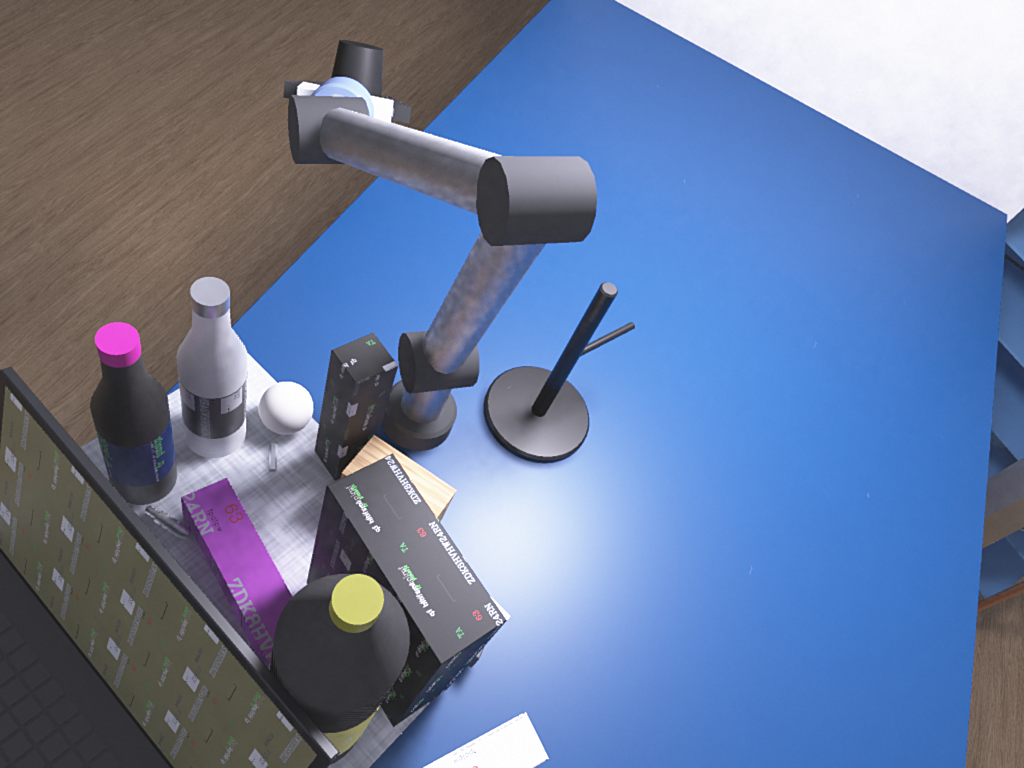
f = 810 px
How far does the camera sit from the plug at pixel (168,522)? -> Roughly 762 mm.
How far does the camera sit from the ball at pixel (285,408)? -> Roughly 818 mm.
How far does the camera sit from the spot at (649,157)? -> Roughly 1306 mm.
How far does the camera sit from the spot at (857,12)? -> Roughly 1388 mm.
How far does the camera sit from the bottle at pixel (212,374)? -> Roughly 706 mm.
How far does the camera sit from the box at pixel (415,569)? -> Roughly 594 mm.
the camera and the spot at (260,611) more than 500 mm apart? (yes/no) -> Yes.
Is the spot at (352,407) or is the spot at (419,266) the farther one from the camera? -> The spot at (419,266).
